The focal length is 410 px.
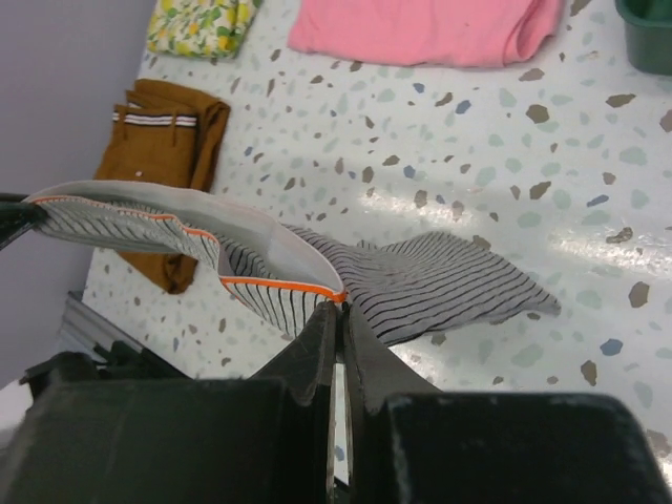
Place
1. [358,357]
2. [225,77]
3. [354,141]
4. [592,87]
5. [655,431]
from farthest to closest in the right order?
1. [225,77]
2. [354,141]
3. [592,87]
4. [655,431]
5. [358,357]

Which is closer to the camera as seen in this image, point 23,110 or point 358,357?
point 358,357

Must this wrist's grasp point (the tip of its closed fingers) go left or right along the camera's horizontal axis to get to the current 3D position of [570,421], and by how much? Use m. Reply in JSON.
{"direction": "right", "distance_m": 0.019}

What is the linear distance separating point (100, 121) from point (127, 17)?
0.19 metres

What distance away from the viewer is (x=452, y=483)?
0.095 feet

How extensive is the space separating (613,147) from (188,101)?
1.813 feet

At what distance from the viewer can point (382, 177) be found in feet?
1.47

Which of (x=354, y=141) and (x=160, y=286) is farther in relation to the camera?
(x=160, y=286)

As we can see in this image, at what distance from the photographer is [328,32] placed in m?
0.49

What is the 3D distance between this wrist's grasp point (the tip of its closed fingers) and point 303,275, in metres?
0.03

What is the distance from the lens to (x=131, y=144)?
668mm

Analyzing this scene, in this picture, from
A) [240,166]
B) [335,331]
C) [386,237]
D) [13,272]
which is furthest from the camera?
[13,272]

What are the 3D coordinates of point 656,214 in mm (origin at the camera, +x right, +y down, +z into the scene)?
(241, -34, 314)

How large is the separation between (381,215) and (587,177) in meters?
0.19

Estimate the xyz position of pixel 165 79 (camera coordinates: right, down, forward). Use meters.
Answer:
(-0.303, -0.304, 0.694)

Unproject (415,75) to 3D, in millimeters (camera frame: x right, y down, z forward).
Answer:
(76, -196, 439)

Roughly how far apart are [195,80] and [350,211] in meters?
0.38

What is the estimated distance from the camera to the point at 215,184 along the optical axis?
0.59 metres

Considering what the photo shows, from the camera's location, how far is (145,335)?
2.116 feet

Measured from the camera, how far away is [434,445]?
0.03m

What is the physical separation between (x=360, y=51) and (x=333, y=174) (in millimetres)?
142

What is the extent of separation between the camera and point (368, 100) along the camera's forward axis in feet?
1.54

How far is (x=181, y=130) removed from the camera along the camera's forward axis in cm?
57.6

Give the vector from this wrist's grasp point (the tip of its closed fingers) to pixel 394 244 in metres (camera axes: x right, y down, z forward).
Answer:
(0.053, -0.033, 0.280)

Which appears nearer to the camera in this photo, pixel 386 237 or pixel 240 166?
pixel 386 237

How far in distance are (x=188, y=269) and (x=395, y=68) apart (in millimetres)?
382

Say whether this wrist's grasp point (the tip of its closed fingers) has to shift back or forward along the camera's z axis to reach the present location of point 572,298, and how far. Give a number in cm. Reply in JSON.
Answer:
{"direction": "forward", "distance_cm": 19.0}
